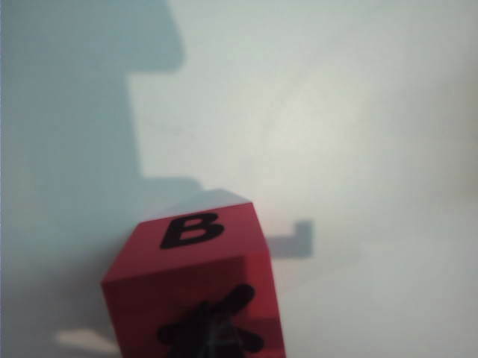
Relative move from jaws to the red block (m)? 0.011 m left, 0.005 m up, 0.016 m forward.
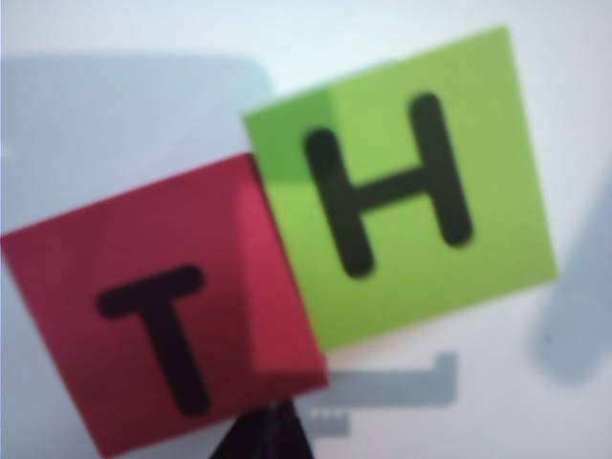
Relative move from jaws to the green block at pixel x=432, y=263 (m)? 0.033 m right, 0.031 m up, 0.009 m forward.
